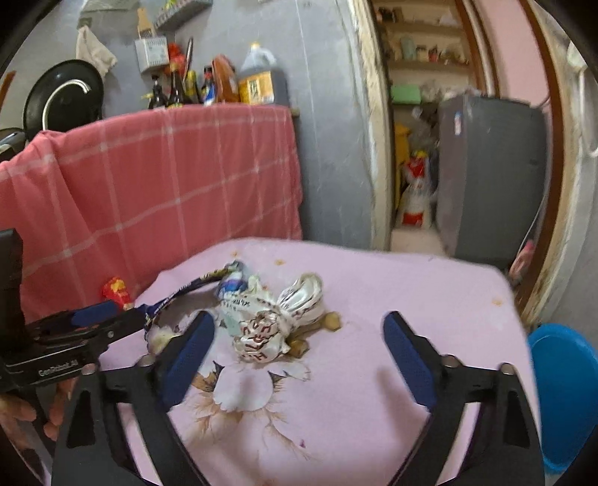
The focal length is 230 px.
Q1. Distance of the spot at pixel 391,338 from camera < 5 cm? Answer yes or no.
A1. no

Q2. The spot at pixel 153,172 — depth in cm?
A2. The spot at pixel 153,172 sits about 25.8 cm away.

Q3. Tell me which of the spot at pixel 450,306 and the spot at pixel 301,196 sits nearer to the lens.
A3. Closer: the spot at pixel 450,306

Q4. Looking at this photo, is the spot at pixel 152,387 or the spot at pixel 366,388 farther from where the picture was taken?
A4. the spot at pixel 366,388

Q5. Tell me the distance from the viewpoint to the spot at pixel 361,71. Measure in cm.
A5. It's about 47.2 cm away.

